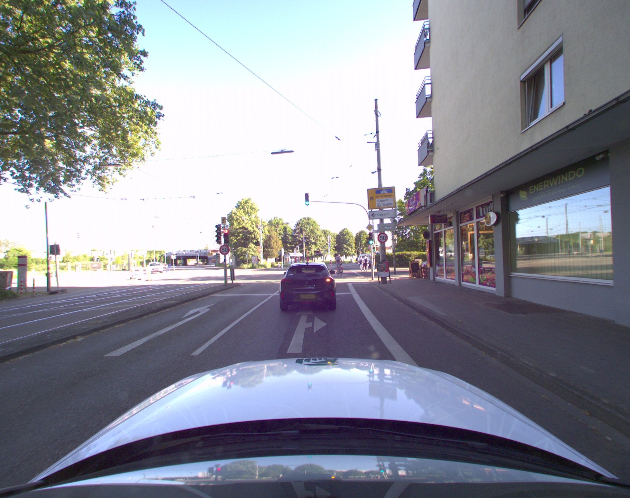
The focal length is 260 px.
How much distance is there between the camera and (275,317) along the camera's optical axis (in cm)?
720

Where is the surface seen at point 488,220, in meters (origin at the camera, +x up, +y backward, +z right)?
(0.87, -8.40, 5.51)

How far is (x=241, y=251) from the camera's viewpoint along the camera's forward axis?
57667mm

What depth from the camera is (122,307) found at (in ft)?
29.6

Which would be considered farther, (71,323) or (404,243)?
(404,243)

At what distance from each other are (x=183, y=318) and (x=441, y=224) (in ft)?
39.0

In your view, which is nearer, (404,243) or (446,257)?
(446,257)

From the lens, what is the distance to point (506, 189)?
25.7 feet

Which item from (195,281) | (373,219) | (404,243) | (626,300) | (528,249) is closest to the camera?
(626,300)

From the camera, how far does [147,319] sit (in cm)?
690

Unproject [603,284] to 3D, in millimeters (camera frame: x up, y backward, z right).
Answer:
(-679, -5074, 5593)

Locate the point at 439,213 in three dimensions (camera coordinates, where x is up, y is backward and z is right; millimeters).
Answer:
(1473, -11201, 5285)

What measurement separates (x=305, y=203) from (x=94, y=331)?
1408 cm

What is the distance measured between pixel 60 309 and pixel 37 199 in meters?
14.0

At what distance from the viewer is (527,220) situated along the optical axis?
26.0ft

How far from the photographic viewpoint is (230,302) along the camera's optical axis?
9.45 m

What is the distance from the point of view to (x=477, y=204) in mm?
9556

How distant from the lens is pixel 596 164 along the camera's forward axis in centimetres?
520

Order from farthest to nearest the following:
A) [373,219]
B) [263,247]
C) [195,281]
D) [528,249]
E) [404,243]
1. [263,247]
2. [404,243]
3. [195,281]
4. [373,219]
5. [528,249]

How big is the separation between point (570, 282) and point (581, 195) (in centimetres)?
205

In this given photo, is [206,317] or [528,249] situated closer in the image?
[206,317]

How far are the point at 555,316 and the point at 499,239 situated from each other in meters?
3.34

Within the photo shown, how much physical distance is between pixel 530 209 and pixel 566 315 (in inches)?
143
